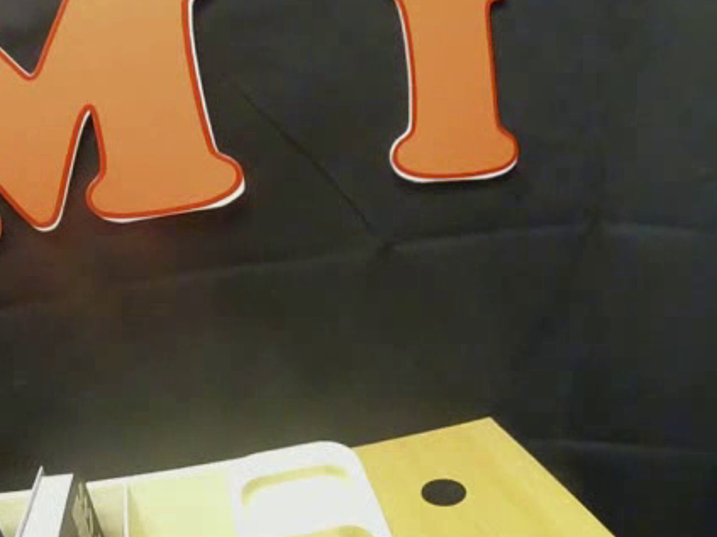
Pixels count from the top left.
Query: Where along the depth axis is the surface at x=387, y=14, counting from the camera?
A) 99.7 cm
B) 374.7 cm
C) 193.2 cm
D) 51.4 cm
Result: D) 51.4 cm
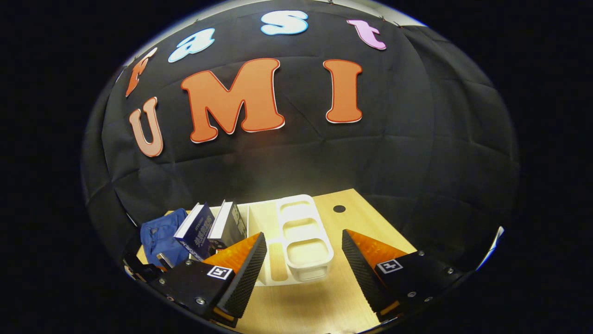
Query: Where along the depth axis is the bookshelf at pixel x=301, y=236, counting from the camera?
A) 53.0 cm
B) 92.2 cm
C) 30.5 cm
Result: C) 30.5 cm
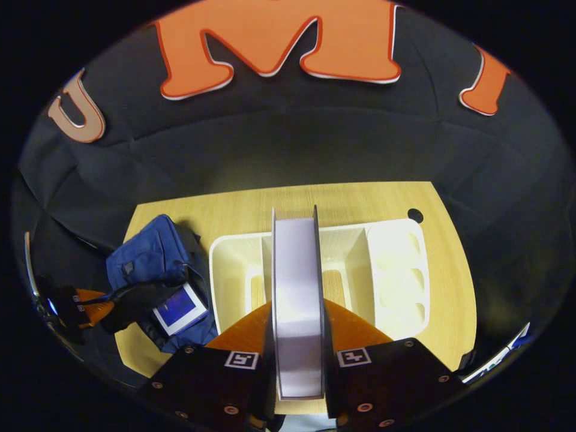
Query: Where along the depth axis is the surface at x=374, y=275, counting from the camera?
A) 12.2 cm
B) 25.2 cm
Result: B) 25.2 cm
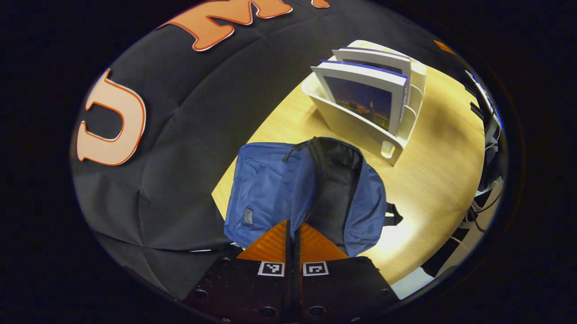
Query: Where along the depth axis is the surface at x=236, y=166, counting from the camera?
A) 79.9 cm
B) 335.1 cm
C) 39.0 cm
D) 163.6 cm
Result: C) 39.0 cm
